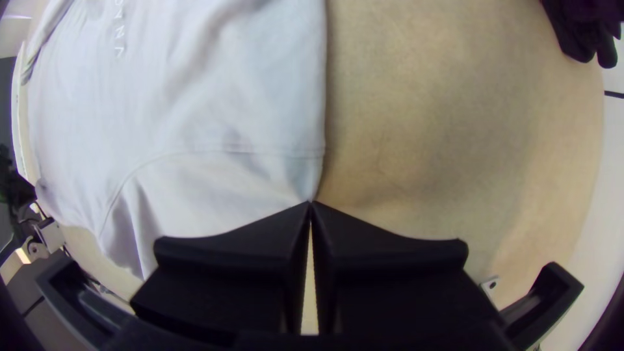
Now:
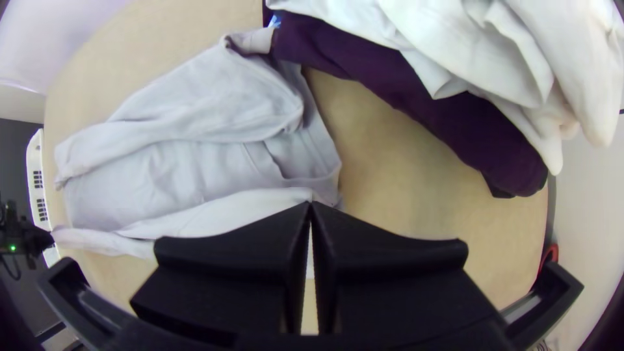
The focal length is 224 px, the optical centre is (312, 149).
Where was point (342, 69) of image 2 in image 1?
out of view
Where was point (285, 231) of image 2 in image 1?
on the gripper
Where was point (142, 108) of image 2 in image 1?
out of view
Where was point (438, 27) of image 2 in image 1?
out of view
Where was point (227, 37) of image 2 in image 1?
out of view
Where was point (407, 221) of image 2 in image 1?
[459, 18]
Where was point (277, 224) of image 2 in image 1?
on the gripper
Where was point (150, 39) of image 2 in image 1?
out of view
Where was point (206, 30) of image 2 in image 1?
out of view
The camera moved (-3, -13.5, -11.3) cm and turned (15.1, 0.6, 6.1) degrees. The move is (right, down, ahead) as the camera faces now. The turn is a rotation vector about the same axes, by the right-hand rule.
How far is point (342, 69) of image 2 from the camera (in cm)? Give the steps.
In image 1: out of view, so can't triangulate
Estimated depth ~ 16.9 cm
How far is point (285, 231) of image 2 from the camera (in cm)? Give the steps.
In image 1: it moves with the camera, so can't triangulate
Estimated depth ~ 6.3 cm
